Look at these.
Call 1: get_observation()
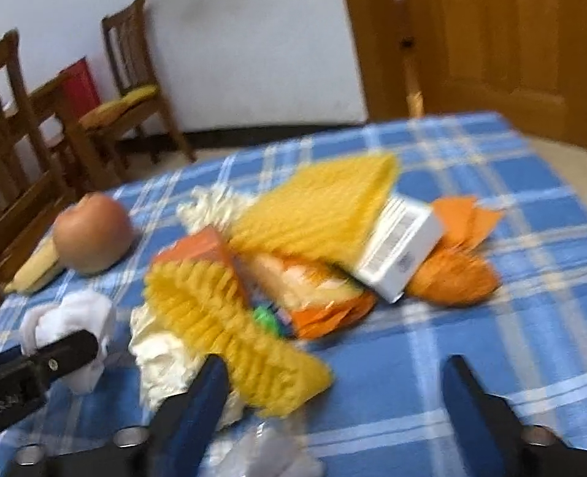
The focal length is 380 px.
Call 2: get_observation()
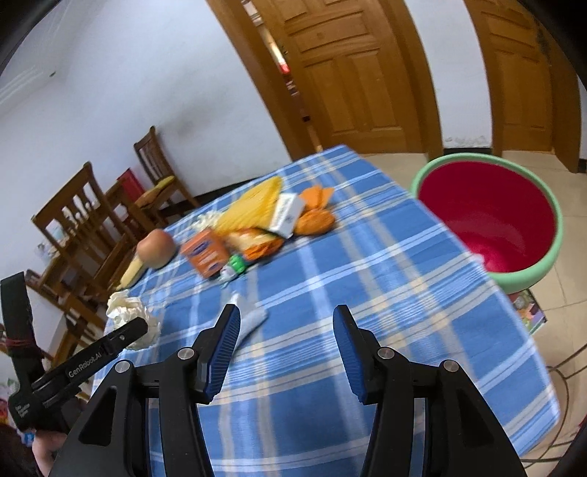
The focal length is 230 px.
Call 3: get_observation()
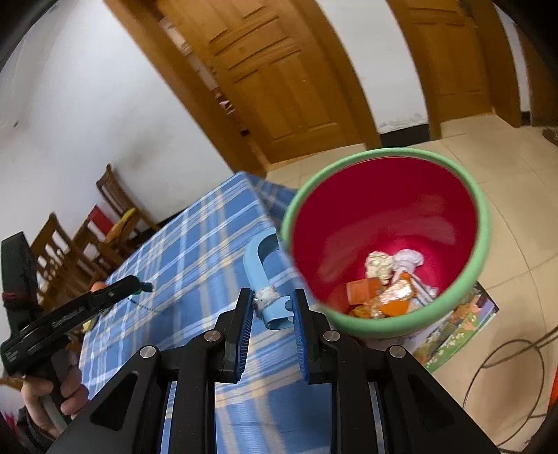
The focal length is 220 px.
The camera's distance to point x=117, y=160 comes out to 139 centimetres.
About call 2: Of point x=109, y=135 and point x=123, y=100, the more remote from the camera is point x=109, y=135.
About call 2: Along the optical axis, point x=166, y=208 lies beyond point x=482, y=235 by 171 centimetres.
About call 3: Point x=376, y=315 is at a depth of 31 centimetres.
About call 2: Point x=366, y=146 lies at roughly 146 centimetres from the camera.
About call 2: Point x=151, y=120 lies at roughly 139 centimetres from the camera.
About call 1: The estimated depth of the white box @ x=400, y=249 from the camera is 18 centimetres.
